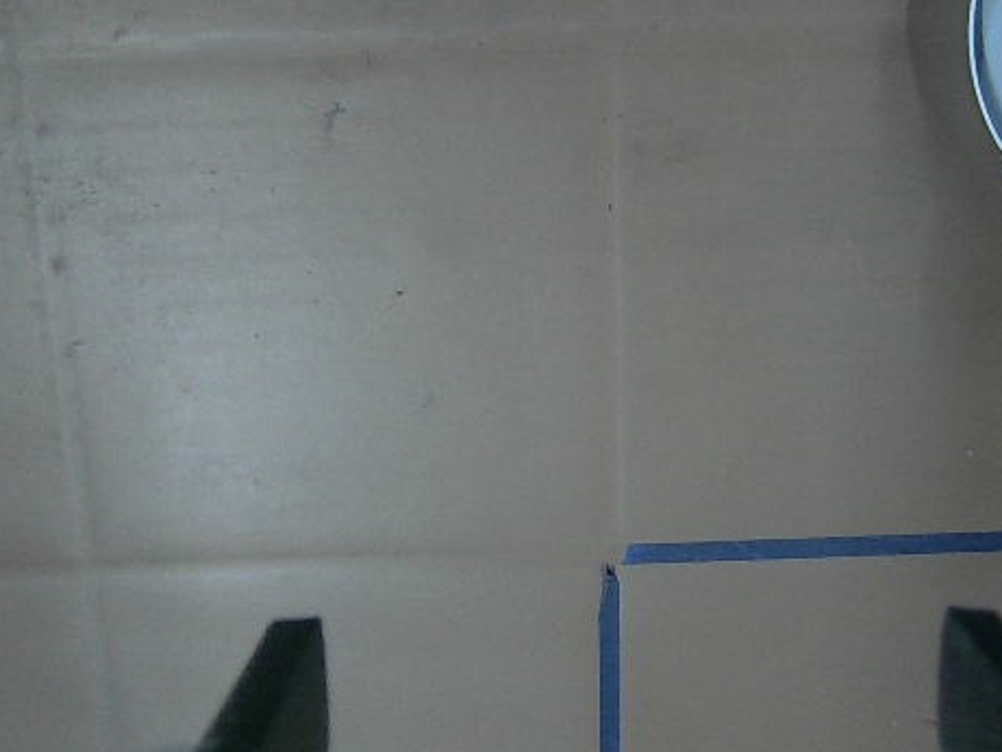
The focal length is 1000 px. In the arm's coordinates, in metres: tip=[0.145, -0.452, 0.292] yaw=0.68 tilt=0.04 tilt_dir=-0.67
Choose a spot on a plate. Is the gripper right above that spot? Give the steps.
Plate: pixel (994, 33)
Spot straight below the gripper: (576, 321)
Offset right in the image ≈ 0.178 m
Offset up in the image ≈ 0.123 m
Image right, in the arm's axes = (cos(yaw), sin(yaw)) = (cos(0.68), sin(0.68)) = (0.778, 0.629)
Image up, in the arm's axes = (-sin(yaw), cos(yaw)) = (-0.629, 0.778)
Move = offset right × image right + offset up × image up = 0.178 × (0.778, 0.629) + 0.123 × (-0.629, 0.778) = (0.061, 0.208) m
New position = tip + move = (0.145, -0.452) + (0.061, 0.208) = (0.206, -0.244) m
Length of the move = √(0.061² + 0.208²) = 0.217 m
Lined up (within 0.02 m)? 0.217 ≥ 0.02, so no
